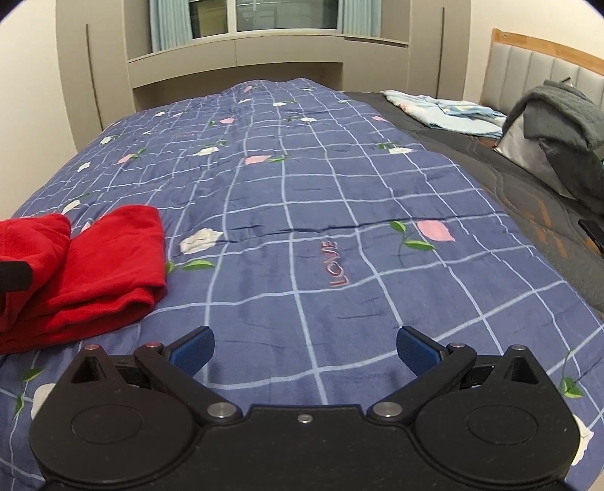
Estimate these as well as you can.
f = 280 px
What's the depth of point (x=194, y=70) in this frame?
131.2 cm or so.
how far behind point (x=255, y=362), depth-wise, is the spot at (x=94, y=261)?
It's 6.3 cm farther away.
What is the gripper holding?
Nothing, it's empty
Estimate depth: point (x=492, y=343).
Depth: 16.6 cm.
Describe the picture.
A black gripper with open jaws faces a surface covered by a blue grid-patterned sheet with flowers, with folded red fabric on the left, a bed with a padded headboard on the right, and a window at the back.
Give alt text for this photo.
An open robot gripper above a blue floral sheet with red fabric lying to the left.
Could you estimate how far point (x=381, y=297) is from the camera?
Depth: 20.9 cm.
